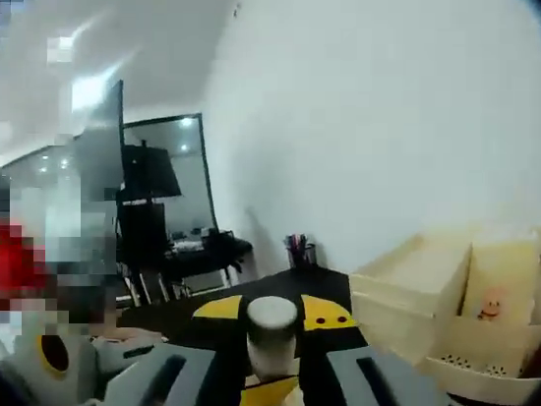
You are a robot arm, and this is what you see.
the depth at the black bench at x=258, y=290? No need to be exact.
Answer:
I'd estimate 0.6 m.
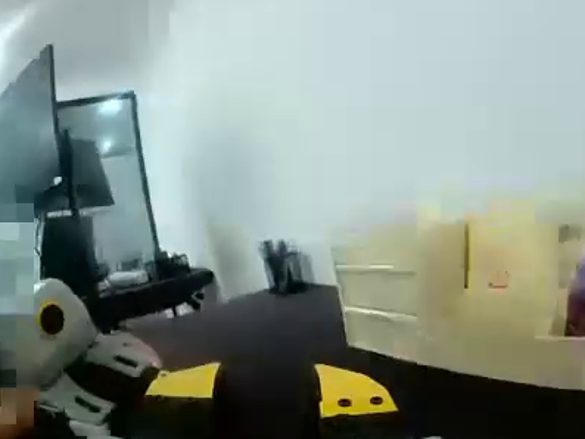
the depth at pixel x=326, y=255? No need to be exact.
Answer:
I'd estimate 0.8 m.
